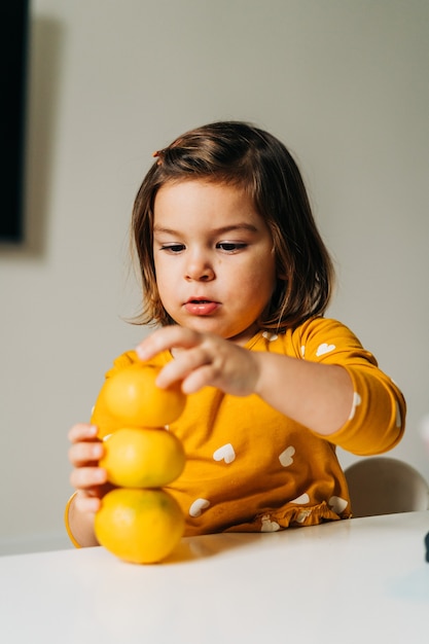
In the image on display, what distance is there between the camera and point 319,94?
9.06 feet

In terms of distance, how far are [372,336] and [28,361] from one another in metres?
1.34

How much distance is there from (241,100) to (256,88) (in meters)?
0.08

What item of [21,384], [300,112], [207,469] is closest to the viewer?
[207,469]

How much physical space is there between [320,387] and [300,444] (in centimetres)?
33

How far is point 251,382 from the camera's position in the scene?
67 centimetres

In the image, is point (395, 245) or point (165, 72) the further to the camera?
point (395, 245)

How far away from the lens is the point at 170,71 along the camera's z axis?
2.47m

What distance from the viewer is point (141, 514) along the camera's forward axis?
2.05ft

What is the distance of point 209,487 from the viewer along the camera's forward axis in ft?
3.18

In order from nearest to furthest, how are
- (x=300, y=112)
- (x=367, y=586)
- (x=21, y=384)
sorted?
1. (x=367, y=586)
2. (x=21, y=384)
3. (x=300, y=112)

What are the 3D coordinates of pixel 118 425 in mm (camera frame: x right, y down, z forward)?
(-132, 142, 1008)

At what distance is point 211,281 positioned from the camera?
99 centimetres

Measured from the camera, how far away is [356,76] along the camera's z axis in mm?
2836

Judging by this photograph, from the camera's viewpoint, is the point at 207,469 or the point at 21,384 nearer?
the point at 207,469

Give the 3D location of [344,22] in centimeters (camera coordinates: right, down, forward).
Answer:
(50, -115, 280)

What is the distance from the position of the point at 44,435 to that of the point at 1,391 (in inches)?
7.7

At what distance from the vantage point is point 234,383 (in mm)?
660

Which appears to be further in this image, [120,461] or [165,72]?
[165,72]

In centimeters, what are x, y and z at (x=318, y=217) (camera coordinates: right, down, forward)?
(39, -40, 278)

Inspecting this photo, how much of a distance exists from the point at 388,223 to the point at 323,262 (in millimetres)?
1818

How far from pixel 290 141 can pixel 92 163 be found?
0.78 metres

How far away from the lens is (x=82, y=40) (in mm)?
2338
